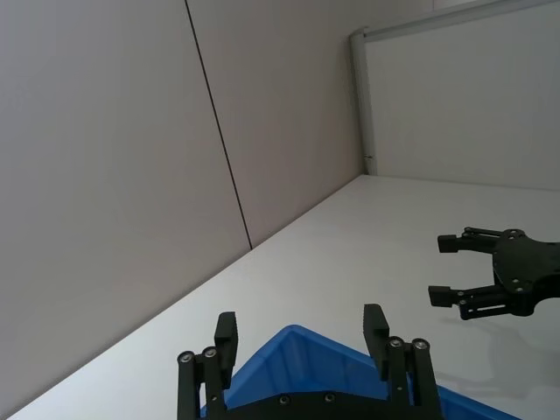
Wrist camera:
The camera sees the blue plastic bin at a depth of 371 mm.
